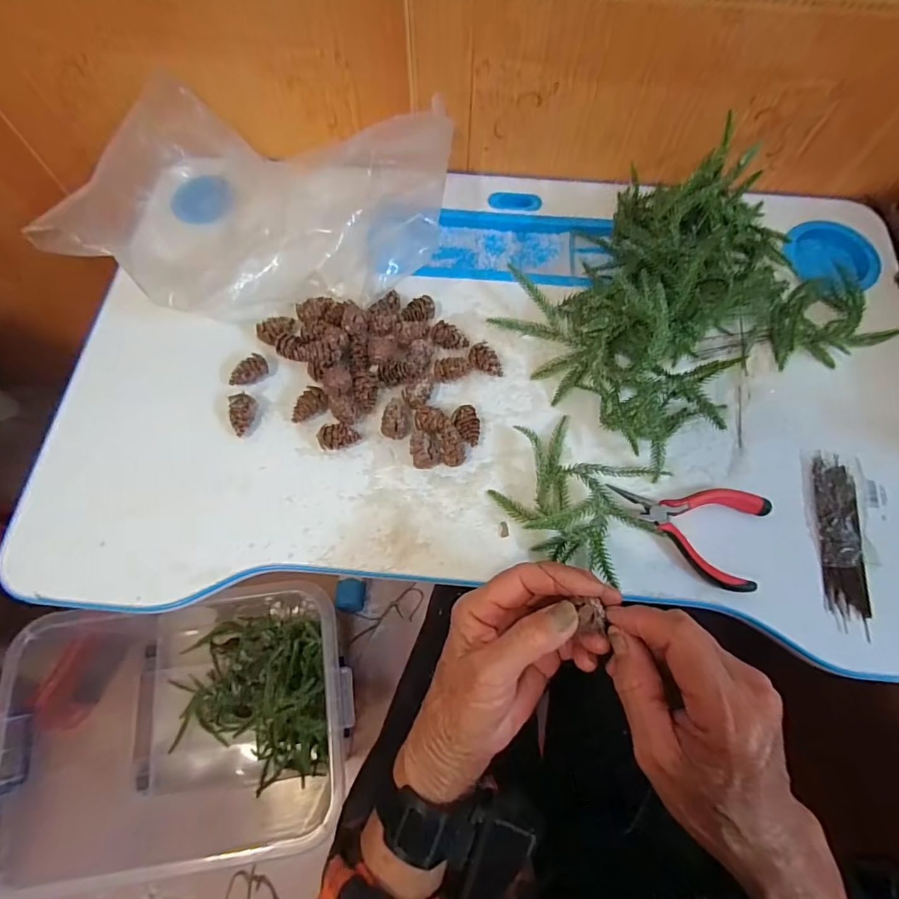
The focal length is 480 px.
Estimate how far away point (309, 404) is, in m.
0.418
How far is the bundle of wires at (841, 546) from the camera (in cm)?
39.3
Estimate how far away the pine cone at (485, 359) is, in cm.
44.4
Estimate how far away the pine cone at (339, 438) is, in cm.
41.6
